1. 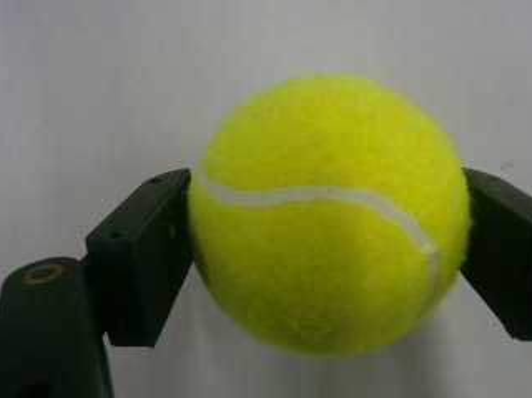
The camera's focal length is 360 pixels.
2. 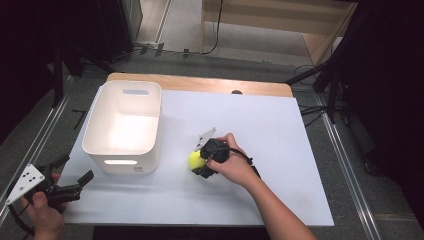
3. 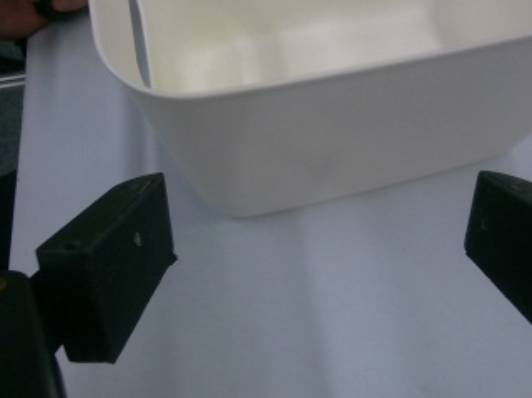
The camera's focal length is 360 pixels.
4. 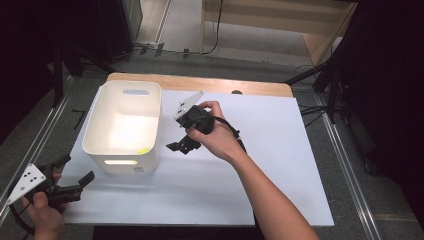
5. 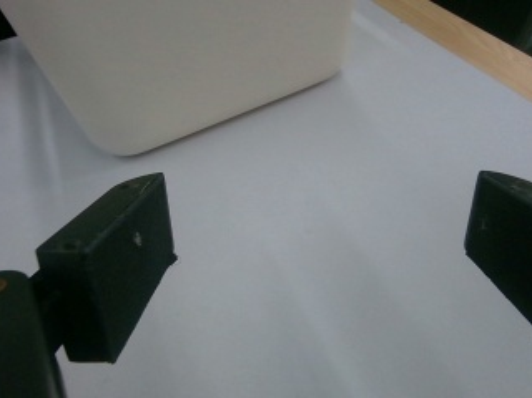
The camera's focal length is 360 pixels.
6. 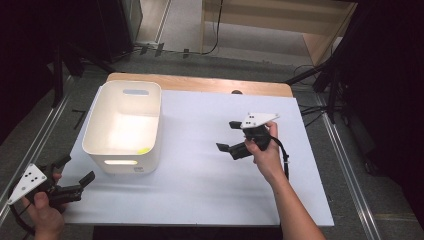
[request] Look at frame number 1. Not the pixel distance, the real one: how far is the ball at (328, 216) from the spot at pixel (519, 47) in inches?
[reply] 5.2in
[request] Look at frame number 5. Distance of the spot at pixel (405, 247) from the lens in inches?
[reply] 9.3in
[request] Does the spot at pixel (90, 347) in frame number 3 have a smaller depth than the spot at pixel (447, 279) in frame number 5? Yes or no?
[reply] Yes
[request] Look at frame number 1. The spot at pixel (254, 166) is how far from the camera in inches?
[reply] 2.7in
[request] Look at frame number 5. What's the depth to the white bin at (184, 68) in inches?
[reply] 10.3in
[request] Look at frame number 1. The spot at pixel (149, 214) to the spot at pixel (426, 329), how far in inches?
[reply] 3.8in
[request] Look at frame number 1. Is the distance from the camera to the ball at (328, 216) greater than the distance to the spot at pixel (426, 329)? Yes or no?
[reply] No
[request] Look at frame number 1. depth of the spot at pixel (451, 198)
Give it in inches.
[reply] 2.7in
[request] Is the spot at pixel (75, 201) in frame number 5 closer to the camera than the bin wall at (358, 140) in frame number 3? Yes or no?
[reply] No
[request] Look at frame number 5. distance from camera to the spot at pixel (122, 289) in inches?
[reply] 3.1in
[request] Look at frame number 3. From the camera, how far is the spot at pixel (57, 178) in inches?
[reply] 11.3in
